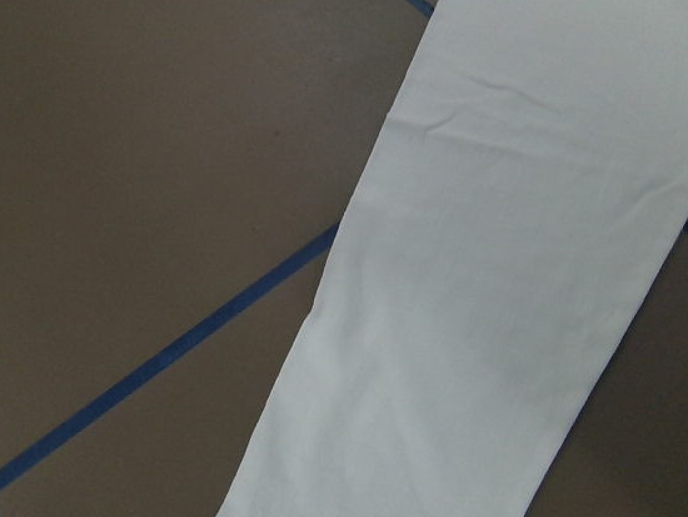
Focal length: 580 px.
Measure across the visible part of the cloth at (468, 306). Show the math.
True size ≈ 15.9 cm
Opposite edges: (333, 248), (605, 366)
Size in the image = √((605 - 333)² + (366 - 248)²) = 296 px
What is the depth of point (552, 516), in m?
0.284
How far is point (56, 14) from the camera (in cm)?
42.2
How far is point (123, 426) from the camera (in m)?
0.313
